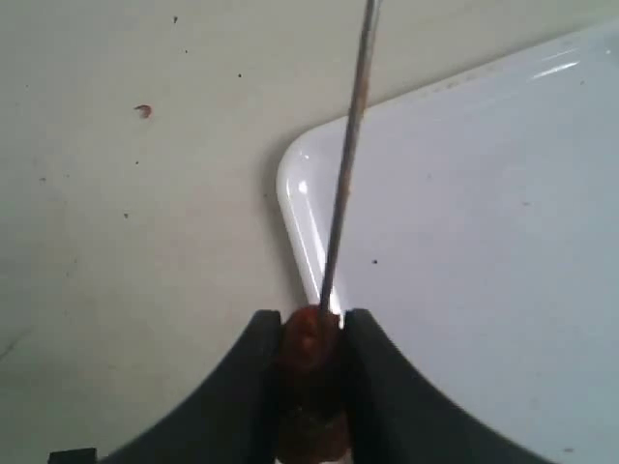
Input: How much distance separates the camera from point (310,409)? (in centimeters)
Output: 10.4 centimeters.
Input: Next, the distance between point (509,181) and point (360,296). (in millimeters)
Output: 94 millimeters.
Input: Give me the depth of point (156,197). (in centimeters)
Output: 29.7 centimeters.
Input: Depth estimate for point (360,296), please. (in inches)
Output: 10.1 inches.
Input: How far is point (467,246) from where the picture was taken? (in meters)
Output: 0.234 meters.
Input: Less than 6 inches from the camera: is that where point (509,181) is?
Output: Nope.
